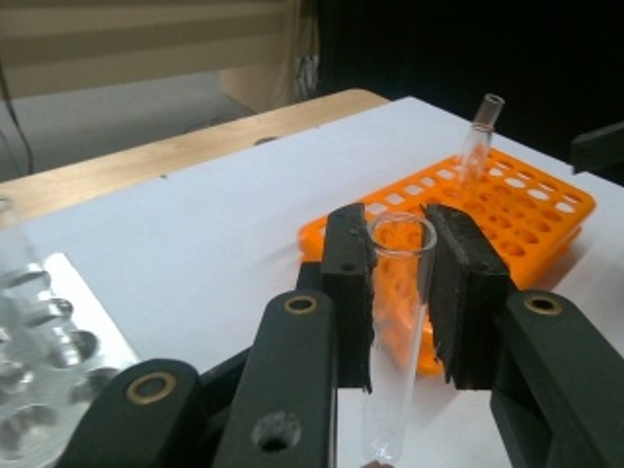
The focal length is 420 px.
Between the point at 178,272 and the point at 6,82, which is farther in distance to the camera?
the point at 6,82

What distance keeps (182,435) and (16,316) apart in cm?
16.8

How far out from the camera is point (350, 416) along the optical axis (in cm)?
23.5

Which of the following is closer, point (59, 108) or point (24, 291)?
point (24, 291)

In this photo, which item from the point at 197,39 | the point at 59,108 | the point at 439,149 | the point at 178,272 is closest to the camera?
the point at 178,272

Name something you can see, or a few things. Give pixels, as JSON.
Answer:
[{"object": "clear glass test tube", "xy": [394, 330]}]

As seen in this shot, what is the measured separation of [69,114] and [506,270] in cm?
228.8

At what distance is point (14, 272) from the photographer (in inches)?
7.62

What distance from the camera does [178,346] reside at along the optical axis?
0.876 ft

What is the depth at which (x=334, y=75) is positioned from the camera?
1.47m

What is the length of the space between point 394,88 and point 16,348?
144.5cm

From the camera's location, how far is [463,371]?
83 mm

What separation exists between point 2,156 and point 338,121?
1315mm

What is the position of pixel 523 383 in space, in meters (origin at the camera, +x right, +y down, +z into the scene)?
(0.037, 0.026, 0.070)

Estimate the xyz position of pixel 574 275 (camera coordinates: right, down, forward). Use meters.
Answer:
(0.222, 0.036, 0.337)

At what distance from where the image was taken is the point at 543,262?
28.9cm

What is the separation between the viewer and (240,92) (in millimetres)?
2207

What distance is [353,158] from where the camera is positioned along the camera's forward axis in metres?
0.47
